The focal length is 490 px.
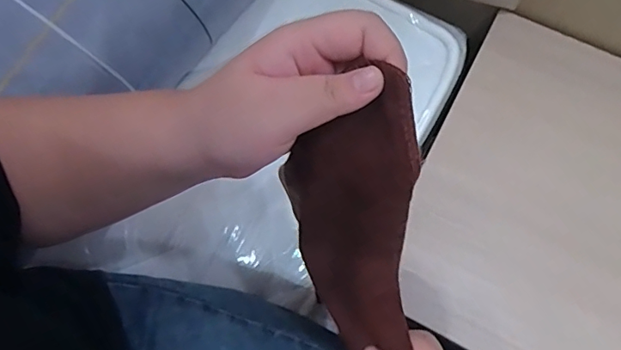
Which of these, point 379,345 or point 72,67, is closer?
point 379,345

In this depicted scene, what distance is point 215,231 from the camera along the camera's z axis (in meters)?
0.59

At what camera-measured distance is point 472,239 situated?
1.833ft

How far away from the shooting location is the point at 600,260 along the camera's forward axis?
55.5 centimetres

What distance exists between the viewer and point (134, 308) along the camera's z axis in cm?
45.1

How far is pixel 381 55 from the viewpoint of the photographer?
0.26 metres

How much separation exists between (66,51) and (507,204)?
0.50 m

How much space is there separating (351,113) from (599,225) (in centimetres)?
43.9

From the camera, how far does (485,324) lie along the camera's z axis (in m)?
0.53

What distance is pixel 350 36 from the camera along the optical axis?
25.9 cm

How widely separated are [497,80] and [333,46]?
0.41 m

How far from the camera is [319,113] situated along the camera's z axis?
0.26 m

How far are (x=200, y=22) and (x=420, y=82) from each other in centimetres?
27.0

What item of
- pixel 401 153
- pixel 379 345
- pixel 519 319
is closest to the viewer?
pixel 401 153

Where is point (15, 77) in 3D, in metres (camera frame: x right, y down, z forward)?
(-0.290, -0.096, 0.486)

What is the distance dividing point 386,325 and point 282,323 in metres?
0.14

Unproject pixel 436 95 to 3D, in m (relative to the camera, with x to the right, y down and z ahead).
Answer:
(0.153, -0.096, 0.602)

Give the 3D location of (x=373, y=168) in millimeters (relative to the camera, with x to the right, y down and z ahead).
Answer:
(36, -4, 280)

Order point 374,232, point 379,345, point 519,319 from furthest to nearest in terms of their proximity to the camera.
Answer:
1. point 519,319
2. point 379,345
3. point 374,232

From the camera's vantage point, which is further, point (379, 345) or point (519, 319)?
point (519, 319)

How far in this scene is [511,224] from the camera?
0.56 metres

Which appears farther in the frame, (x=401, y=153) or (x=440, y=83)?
(x=440, y=83)

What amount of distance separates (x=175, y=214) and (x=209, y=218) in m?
0.04
